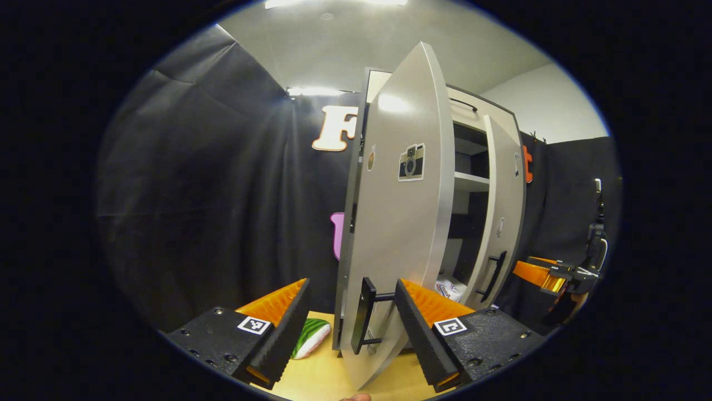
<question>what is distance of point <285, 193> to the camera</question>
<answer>0.796 metres.</answer>
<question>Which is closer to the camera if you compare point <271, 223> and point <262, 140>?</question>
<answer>Point <262, 140>.</answer>
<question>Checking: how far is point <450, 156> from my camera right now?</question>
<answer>0.117 metres.</answer>
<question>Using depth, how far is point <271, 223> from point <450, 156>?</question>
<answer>0.790 metres.</answer>
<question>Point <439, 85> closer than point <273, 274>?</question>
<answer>Yes.</answer>
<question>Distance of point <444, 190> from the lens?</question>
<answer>0.119 metres.</answer>
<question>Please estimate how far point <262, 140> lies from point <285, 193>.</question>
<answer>0.303 metres.</answer>
